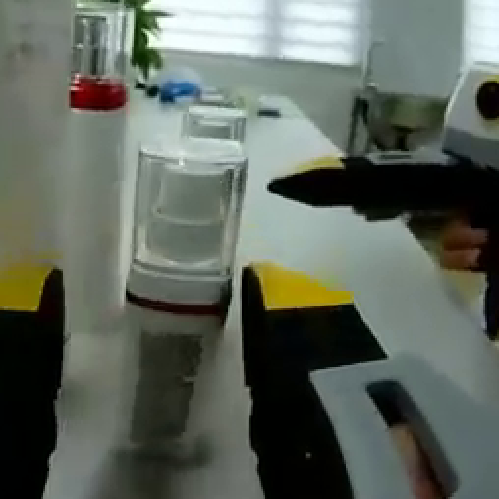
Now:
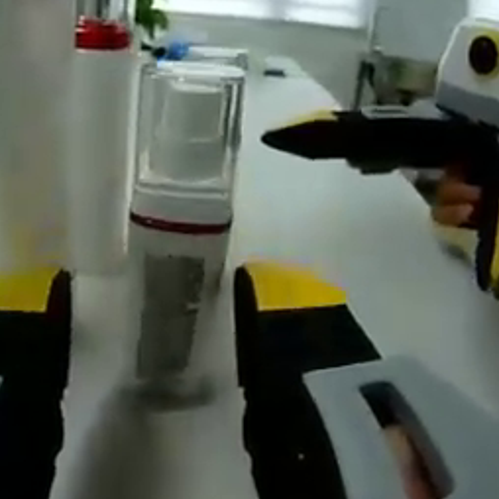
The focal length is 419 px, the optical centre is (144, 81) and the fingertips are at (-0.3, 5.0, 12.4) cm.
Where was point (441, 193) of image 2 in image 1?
[446, 235]
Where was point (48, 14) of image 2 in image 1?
[41, 73]
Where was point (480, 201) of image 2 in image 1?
[487, 244]
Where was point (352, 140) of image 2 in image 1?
[357, 185]
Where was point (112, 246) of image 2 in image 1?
[107, 303]
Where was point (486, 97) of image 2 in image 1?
[493, 141]
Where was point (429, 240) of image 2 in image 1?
[434, 285]
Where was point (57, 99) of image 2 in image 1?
[51, 149]
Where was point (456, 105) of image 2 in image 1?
[463, 149]
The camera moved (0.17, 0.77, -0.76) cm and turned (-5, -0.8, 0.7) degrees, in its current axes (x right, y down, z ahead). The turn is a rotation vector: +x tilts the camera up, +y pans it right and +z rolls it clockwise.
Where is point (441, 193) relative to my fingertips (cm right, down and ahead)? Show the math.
Same point in image 1: (446, 235)
Lens distortion: too large to triangulate
Depth by eye ≈ 21.7 cm
Right of the camera ≈ 19.5 cm
Down from the camera ≈ 7.4 cm
From the fingertips = (right, down, depth) - fingertips = (19.5, 7.4, 21.7) - (-0.3, 5.0, 12.4) = (19.8, 2.4, 9.3) cm
Between the fingers? no
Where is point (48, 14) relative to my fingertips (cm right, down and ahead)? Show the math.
Same point in image 1: (41, 73)
Lens distortion: small
Without the rotation = (41, 73) rotated by (5, 0.8, -0.7) degrees = (46, 38)
Parallax in y = 38 - 14 = 24 px
Pixels from centre = 38 - 81 = -43 px
Depth = (focal length × move down - pixels from centre × move ahead) / parallax = (419 × 0.77 - (-43) × (-0.76)) / 24 = (322.63 - 32.68) / 24 = 289.95 / 24 = 12.1 cm
Right of the camera = (x - centre x) × depth / focal length = (48 - 144) × 12.1 / 419 = -2.8 cm
Down from the camera = (y - centre y) × depth / focal length = (14 - 81) × 12.1 / 419 = -1.9 cm
From the fingertips = (right, down, depth) - fingertips = (-2.8, -1.9, 12.1) - (-0.3, 5.0, 12.4) = (-2.5, -6.9, -0.3) cm
Between the fingers? no
